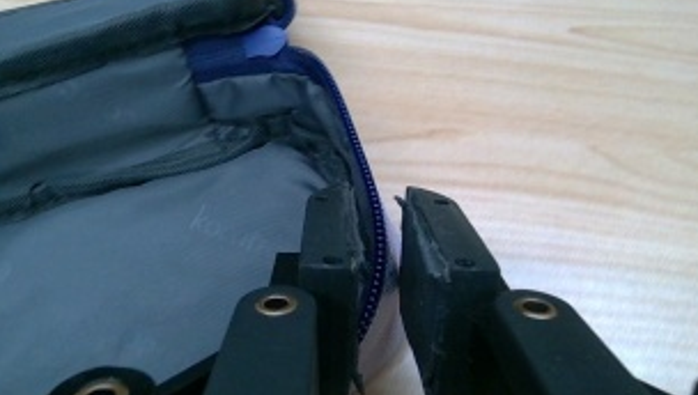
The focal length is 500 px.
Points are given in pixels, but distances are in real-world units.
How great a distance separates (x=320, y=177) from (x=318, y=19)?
0.089 m

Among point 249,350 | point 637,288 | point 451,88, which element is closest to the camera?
point 249,350

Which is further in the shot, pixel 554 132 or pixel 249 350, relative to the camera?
pixel 554 132

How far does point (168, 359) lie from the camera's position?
11.9 centimetres

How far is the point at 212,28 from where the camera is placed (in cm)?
16.4

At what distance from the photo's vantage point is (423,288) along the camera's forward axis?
0.284ft

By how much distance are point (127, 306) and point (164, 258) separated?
1.8 centimetres

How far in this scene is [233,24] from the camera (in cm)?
16.5

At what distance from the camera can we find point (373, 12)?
21.9 cm

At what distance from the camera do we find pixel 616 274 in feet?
0.472

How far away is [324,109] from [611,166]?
96 mm

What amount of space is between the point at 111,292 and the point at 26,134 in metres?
0.064

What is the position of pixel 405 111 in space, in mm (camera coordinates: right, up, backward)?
(20, 31, -185)

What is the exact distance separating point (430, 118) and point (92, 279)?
123 millimetres

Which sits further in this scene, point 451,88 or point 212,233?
point 451,88

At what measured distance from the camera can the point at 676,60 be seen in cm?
19.2

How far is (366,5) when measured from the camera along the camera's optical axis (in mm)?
222

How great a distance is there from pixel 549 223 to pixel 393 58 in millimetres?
90

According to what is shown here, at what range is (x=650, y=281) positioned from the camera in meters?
0.142

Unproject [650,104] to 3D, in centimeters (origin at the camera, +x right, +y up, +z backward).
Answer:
(10.7, 3.3, -18.0)

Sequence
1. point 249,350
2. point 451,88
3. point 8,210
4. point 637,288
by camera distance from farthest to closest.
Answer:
point 451,88 > point 8,210 > point 637,288 > point 249,350

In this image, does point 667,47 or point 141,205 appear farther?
point 667,47

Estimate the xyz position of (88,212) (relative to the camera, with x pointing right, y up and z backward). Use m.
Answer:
(-0.086, -0.005, -0.162)
